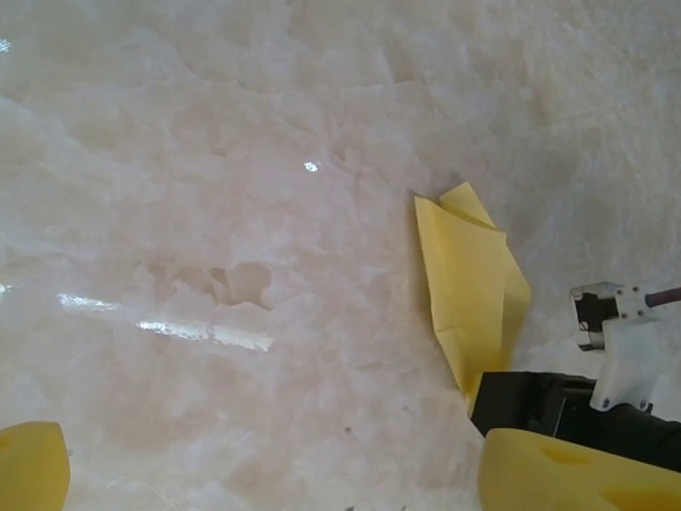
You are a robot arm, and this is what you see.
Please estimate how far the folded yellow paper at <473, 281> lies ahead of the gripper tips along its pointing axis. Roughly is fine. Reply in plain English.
The axial distance from the jaws to the folded yellow paper at <473, 281> is 28 centimeters.
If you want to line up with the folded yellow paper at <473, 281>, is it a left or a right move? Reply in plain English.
Aligning the TCP with the folded yellow paper at <473, 281> requires a shift to the right.
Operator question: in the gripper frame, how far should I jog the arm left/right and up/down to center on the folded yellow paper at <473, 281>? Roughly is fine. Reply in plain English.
The sideways and vertical offset from the gripper's axis to the folded yellow paper at <473, 281> is 15 centimeters right and 12 centimeters down.
